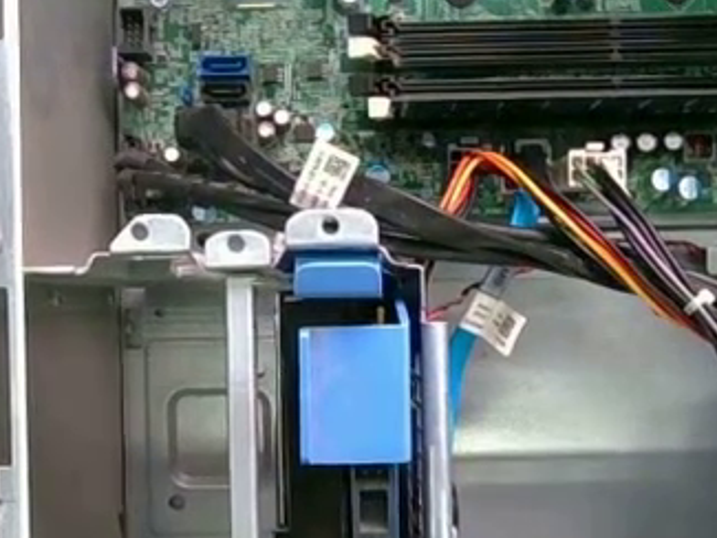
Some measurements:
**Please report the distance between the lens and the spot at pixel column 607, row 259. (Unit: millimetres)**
254 millimetres

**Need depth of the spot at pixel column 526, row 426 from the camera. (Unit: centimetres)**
32.2 centimetres

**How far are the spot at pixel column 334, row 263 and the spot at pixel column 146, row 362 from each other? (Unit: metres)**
0.175 metres

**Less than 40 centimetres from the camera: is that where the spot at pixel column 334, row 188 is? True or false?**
true

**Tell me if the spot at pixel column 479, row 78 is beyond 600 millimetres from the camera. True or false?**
false

